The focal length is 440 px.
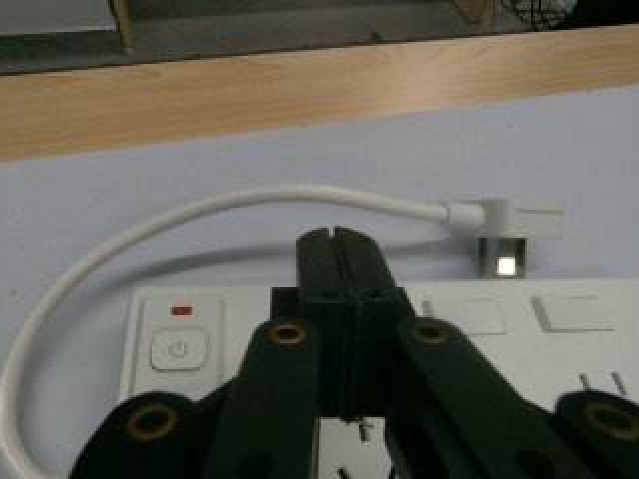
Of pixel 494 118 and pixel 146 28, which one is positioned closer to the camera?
pixel 494 118

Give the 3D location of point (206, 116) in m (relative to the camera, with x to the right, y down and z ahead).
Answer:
(-0.072, -0.078, 0.271)

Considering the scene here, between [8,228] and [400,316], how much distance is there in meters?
0.18

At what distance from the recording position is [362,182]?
0.23 metres

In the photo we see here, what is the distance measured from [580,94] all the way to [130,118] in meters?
0.29

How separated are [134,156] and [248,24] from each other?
139.2 centimetres

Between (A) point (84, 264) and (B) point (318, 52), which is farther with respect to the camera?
(B) point (318, 52)

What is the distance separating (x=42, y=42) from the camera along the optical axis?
1216 millimetres

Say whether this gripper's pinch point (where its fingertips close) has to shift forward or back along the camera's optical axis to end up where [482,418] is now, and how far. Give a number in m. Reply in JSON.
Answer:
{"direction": "back", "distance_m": 0.059}

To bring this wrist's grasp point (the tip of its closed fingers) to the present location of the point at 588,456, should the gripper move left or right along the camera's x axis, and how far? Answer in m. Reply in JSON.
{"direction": "right", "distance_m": 0.032}

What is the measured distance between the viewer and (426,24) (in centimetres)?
157.3

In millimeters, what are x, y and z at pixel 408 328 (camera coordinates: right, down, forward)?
(15, 15, 75)

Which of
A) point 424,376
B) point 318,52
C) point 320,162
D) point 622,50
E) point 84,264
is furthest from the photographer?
point 622,50

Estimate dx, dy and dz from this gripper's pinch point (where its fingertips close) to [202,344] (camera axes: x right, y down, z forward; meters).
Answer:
(-0.040, 0.027, 0.027)

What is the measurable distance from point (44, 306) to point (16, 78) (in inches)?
7.76

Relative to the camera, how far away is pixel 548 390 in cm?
15.5

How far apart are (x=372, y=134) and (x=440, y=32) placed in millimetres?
1524

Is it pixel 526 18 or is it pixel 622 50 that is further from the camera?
pixel 526 18

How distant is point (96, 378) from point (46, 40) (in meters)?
1.45

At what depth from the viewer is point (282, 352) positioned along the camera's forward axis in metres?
0.07

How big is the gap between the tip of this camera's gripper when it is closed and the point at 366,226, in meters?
0.10

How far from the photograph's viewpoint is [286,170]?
0.23m

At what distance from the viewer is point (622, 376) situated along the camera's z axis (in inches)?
6.39

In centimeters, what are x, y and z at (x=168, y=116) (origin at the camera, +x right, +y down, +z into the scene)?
(-9.5, -7.7, 26.6)

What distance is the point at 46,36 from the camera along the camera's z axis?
48.51 inches

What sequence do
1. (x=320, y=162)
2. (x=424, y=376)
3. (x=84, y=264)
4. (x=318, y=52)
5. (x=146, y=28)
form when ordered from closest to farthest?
(x=424, y=376) → (x=84, y=264) → (x=320, y=162) → (x=318, y=52) → (x=146, y=28)

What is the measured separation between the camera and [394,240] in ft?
0.69
